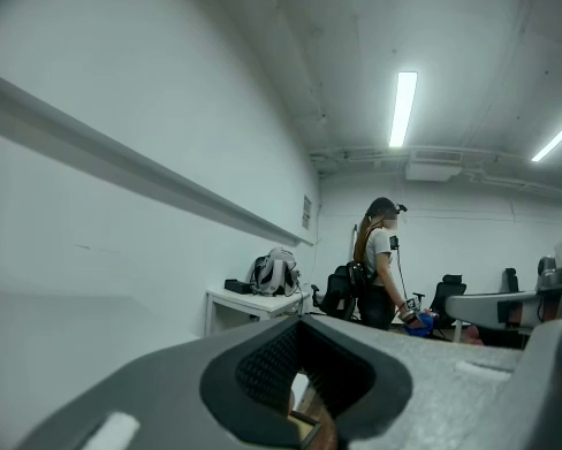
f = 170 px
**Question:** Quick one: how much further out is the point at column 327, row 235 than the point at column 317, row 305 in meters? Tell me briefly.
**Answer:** Roughly 1.07 meters farther from the camera.

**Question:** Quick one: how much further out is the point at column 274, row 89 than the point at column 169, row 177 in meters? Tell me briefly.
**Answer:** Roughly 0.85 meters farther from the camera.

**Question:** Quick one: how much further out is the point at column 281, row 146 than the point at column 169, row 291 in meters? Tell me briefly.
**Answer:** Roughly 1.04 meters farther from the camera.

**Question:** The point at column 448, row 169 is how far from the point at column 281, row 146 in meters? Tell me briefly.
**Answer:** I get 2.75 meters.

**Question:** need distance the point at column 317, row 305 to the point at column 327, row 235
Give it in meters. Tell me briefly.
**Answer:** Looks like 1.47 meters.

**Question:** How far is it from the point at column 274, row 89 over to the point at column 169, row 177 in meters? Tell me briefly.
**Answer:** Just about 1.71 meters.

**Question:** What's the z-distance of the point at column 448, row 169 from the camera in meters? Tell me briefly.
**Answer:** That's 2.08 meters.

